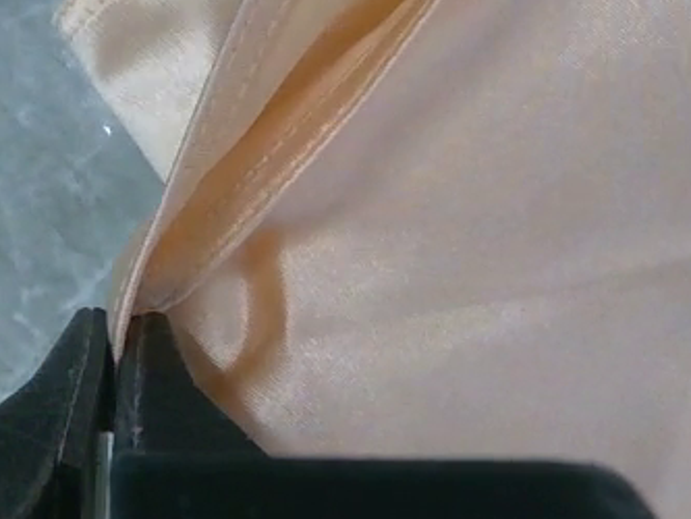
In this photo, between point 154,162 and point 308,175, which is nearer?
point 308,175

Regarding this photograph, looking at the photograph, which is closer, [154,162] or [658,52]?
[658,52]

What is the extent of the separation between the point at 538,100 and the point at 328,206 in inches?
1.60

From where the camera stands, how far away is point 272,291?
0.179 meters

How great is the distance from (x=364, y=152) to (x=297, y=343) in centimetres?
4.2

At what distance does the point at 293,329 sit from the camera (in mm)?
182

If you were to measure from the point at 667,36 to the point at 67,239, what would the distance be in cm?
13.2

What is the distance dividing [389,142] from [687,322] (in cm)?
6.0

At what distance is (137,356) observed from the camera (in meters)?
0.116

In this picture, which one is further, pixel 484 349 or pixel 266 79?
pixel 484 349

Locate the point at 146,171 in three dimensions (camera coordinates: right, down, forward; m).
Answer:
(-0.045, -0.020, 0.199)

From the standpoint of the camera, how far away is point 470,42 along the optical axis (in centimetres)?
16.0

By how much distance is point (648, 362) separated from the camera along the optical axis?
173 millimetres

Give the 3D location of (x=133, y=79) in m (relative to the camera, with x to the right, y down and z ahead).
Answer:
(-0.044, -0.037, 0.181)

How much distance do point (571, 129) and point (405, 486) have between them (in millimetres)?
139

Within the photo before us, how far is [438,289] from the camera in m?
0.177

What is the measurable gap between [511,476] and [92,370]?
0.083 m

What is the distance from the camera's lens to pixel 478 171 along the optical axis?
0.168 metres

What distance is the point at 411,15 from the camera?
6.23 inches

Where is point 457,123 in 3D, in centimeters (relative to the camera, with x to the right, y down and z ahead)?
(1.9, -2.4, 16.6)

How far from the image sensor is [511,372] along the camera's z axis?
0.179 metres
